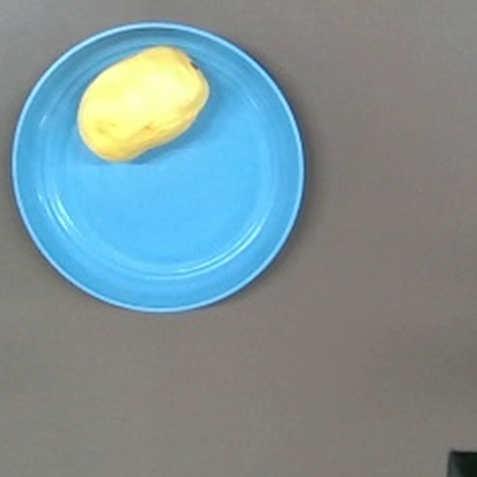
will need to grip the blue plate at [168, 231], how wide is it
Answer in a sentence. Answer: For the blue plate at [168, 231], the width is 20 cm.
